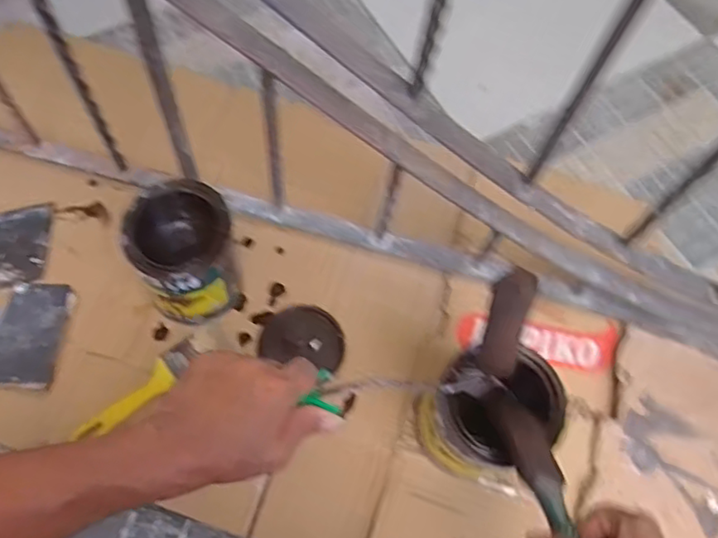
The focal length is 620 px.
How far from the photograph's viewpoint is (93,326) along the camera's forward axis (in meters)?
0.671

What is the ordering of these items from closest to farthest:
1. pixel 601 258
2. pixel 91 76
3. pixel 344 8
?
pixel 601 258 → pixel 91 76 → pixel 344 8

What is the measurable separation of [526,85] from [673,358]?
0.411 metres

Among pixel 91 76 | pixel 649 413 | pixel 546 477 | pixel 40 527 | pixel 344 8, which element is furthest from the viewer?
pixel 344 8

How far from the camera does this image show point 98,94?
792mm

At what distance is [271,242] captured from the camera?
73.8 cm

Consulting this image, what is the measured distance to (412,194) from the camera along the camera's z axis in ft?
2.373

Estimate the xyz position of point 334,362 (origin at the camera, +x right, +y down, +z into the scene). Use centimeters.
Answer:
(-2.8, 10.1, 67.4)

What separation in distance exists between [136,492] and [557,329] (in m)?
0.498

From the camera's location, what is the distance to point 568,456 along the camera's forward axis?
25.46 inches

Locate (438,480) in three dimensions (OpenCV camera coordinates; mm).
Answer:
(78, 210, 622)

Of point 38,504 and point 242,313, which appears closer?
point 38,504

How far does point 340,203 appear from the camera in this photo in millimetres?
909

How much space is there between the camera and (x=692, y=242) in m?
0.803

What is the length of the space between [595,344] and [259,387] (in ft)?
1.392

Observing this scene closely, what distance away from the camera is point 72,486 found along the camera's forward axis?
1.175ft

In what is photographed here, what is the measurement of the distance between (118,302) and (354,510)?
13.63 inches

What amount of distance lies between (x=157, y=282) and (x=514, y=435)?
351mm

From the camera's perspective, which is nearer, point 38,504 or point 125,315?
point 38,504

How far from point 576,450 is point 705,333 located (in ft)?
0.635

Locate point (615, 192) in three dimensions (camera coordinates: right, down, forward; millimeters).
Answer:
(312, -94, 782)

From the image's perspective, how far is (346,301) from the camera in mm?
709
